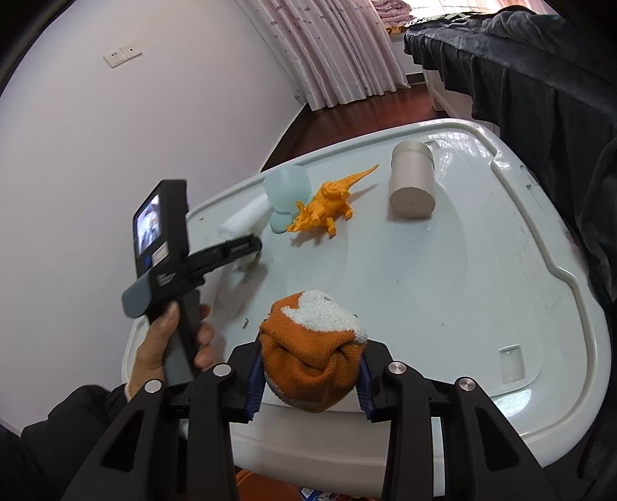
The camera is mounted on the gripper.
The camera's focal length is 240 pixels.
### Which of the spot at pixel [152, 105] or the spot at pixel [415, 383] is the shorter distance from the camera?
the spot at pixel [415, 383]

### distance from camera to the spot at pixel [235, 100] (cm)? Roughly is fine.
99 cm, roughly.

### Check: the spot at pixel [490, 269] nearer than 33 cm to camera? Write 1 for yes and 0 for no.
1

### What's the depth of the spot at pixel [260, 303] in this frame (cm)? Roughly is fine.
About 25 cm.

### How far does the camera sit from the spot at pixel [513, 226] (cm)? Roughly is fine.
Looks like 16 cm.

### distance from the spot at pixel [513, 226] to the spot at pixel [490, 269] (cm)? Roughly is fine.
I get 6 cm.

